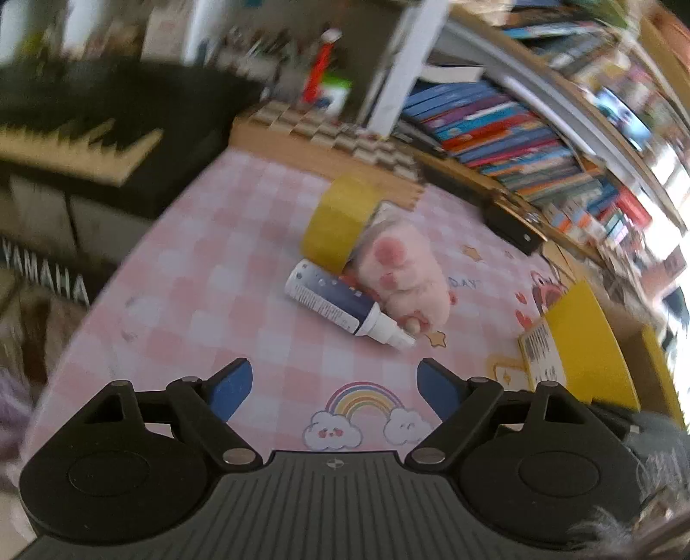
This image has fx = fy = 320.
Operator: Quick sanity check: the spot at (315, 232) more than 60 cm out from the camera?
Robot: nope
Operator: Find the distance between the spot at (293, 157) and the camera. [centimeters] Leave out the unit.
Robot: 41.7
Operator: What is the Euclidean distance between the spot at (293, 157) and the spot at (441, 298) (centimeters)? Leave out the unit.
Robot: 28.0
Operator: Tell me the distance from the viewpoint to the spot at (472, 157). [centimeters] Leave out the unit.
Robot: 60.0
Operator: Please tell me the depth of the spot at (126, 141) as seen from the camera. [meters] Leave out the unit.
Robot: 0.326
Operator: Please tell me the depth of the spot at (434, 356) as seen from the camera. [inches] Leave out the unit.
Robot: 11.3
